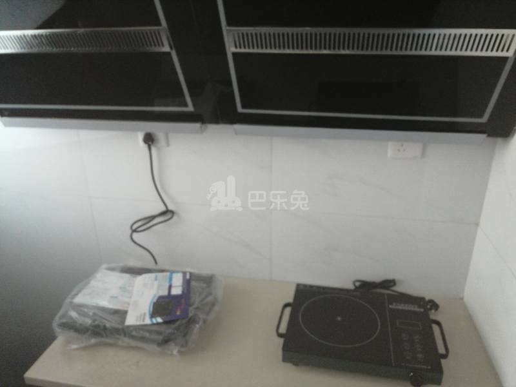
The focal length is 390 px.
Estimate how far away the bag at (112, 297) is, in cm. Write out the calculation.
Endpoints: (63, 303), (215, 312)
Physical span ≈ 42.1 cm
Span in the image = sqrt((215 - 63)^2 + (312 - 303)^2) = 152 px
Distance = focal length * physical span / span in the image = 390 * 42.1 / 152 = 108.0 cm
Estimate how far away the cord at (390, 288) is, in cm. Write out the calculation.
Endpoints: (353, 281), (439, 305)
Physical span ≈ 25.6 cm
Span in the image = sqrt((439 - 353)^2 + (305 - 281)^2) = 89 px
Distance = focal length * physical span / span in the image = 390 * 25.6 / 89 = 112.2 cm
